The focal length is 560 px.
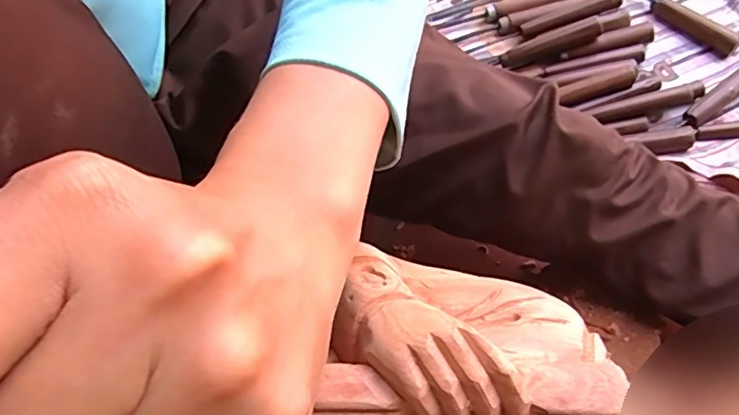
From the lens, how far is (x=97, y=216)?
0.325 ft

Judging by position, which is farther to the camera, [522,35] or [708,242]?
[522,35]

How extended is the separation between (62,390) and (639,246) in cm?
35.1

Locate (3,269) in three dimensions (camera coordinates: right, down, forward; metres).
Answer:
(-0.055, 0.010, 0.092)

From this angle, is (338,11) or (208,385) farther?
(338,11)

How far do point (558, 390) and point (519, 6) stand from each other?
1.785 feet

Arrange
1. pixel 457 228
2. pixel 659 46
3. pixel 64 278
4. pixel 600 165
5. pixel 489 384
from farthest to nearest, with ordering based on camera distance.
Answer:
pixel 659 46 → pixel 457 228 → pixel 600 165 → pixel 489 384 → pixel 64 278

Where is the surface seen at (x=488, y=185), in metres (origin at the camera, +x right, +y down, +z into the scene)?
(0.081, -0.014, 0.368)

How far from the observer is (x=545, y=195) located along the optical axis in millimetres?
357

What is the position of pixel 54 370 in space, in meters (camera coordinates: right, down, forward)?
(-0.050, 0.026, 0.096)

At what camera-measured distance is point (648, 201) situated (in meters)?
0.360

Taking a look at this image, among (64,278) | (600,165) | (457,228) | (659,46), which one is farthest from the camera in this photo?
(659,46)

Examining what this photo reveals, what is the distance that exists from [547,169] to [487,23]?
0.341 meters

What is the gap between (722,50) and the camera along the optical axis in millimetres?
580

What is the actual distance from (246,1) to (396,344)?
0.296 metres

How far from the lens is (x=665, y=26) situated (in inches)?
23.97

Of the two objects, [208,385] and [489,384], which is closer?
[208,385]

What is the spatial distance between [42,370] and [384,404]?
0.125 metres

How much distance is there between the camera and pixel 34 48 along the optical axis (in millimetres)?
148

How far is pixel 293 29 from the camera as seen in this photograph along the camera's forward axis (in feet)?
0.685

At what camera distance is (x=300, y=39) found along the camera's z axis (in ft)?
0.674

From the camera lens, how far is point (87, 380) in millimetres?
97
